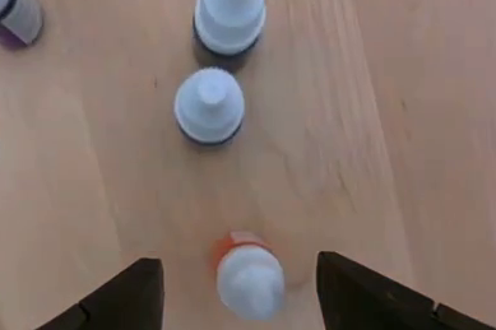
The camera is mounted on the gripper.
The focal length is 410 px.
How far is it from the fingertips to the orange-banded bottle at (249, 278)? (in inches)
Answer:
0.6
